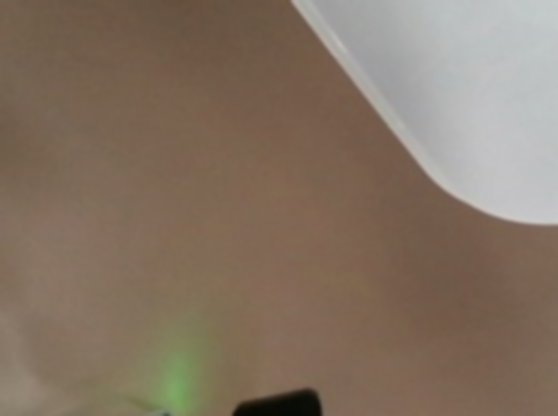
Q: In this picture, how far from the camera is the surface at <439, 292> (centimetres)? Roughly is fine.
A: 59 cm
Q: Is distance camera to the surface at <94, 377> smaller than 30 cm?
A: no
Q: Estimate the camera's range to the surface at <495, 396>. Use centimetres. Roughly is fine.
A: 71 cm
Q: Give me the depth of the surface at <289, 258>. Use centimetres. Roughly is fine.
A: 57 cm
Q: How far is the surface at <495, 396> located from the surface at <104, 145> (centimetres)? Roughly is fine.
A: 43 cm
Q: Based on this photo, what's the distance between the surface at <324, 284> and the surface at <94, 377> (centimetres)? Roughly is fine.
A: 27 cm
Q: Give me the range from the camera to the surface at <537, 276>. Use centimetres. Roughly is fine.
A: 57 cm
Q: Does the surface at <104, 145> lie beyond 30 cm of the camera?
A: yes
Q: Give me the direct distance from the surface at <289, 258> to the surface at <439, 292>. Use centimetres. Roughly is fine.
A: 12 cm
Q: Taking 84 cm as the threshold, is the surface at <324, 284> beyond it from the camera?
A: no
